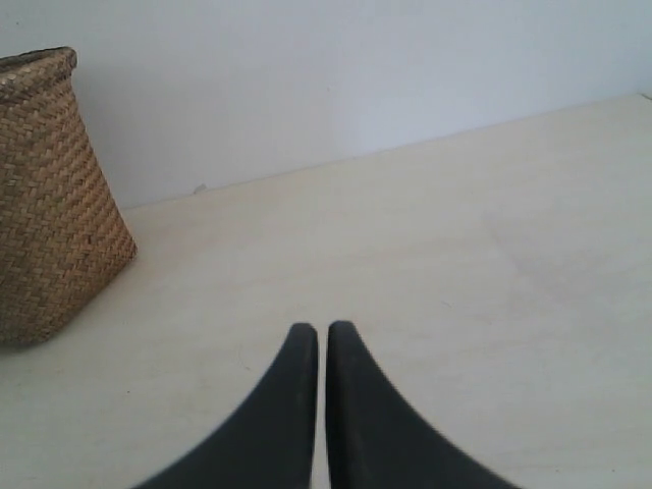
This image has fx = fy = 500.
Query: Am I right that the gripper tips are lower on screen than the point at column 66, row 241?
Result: Yes.
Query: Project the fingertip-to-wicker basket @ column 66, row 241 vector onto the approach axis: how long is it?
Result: Depth-wise, along the approach, the wicker basket @ column 66, row 241 lies in front of the fingers by 353 mm.
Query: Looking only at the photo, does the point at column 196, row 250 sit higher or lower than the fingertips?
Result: In the photo, the point at column 196, row 250 appears higher than the fingertips.
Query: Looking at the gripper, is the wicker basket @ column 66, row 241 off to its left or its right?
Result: Aligning the TCP with the wicker basket @ column 66, row 241 requires a shift to the left.
